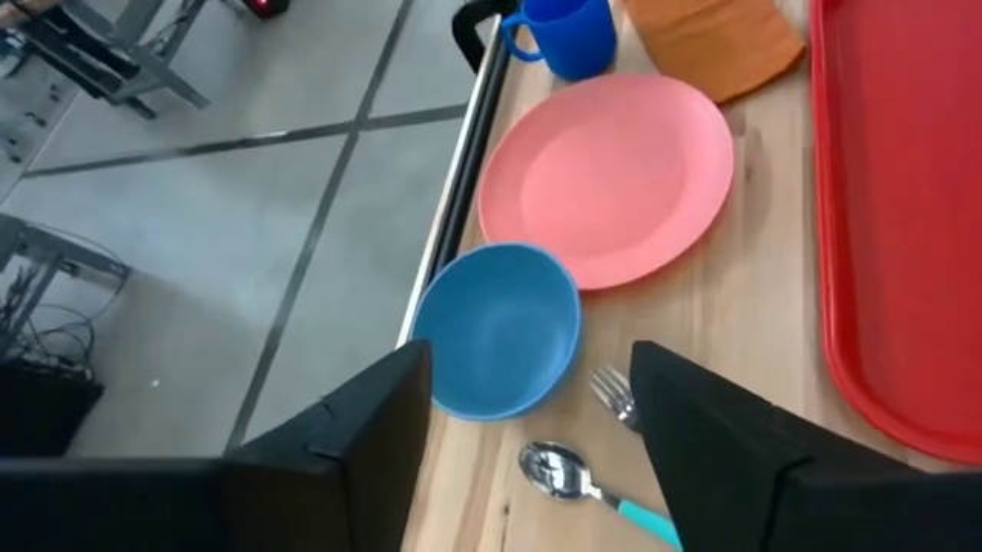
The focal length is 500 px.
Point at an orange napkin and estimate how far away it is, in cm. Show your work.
Location: (724, 45)
Endpoints: (648, 51), (803, 51)
Apparent span = 803 - 648 = 155 px
Real span ≈ 14.8 cm
Depth = focal length × real span / apparent span = 500 × 14.8 / 155 = 47.7 cm
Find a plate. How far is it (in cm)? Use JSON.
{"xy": [605, 183], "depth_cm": 49.3}
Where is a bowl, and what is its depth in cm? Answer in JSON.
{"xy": [499, 321], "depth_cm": 45.7}
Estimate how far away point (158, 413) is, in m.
1.977
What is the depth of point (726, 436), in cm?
7.0
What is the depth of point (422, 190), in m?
1.852
